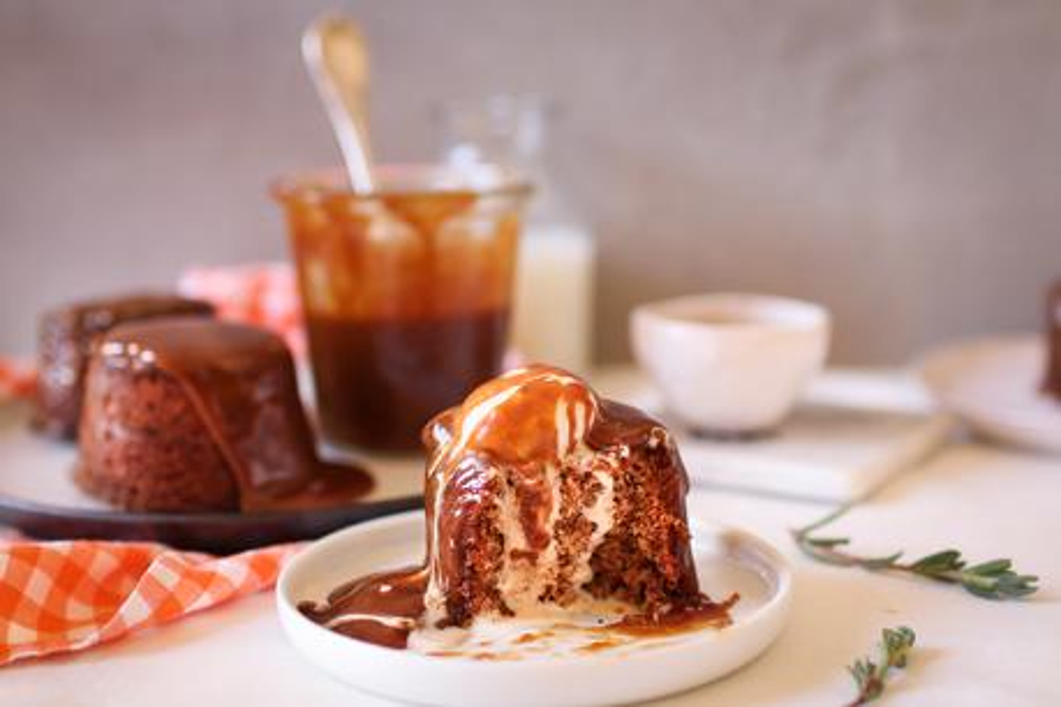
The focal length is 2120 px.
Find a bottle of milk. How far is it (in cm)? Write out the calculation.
Position in the image: (542, 234)
Edges: (491, 98), (581, 370)
Size in pixels = √((581 - 491)² + (370 - 98)²) = 287 px
Real size ≈ 12.7 cm
Depth = focal length × real size / size in pixels = 2120 × 12.7 / 287 = 93.8 cm
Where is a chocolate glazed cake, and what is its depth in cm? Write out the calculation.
Position in the image: (535, 518)
Edges: (303, 606), (683, 467)
Size in pixels = √((683 - 303)² + (606 - 467)²) = 405 px
Real size ≈ 12.2 cm
Depth = focal length × real size / size in pixels = 2120 × 12.2 / 405 = 63.9 cm
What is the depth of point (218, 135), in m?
0.993
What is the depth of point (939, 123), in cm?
96.6
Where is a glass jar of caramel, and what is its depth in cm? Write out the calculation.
Position in the image: (403, 292)
Edges: (368, 449), (431, 167)
Size in pixels = √((431 - 368)² + (449 - 167)²) = 289 px
Real size ≈ 10.9 cm
Depth = focal length × real size / size in pixels = 2120 × 10.9 / 289 = 80.0 cm
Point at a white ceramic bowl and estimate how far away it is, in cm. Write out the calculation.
Position in the image: (731, 356)
Edges: (636, 356), (824, 356)
Size in pixels = 824 - 636 = 188 px
Real size ≈ 7.1 cm
Depth = focal length × real size / size in pixels = 2120 × 7.1 / 188 = 80.1 cm
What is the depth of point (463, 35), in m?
0.984
